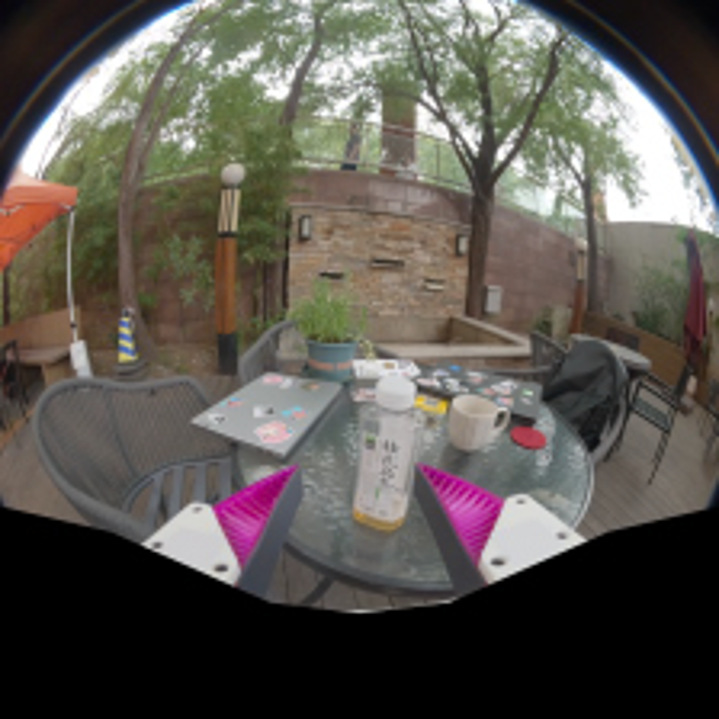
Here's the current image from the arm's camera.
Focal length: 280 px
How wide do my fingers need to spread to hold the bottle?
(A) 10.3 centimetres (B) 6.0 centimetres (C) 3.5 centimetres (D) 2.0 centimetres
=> (B)
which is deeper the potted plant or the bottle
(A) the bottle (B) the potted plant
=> (B)
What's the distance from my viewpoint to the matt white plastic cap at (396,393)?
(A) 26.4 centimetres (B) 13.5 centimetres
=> (A)
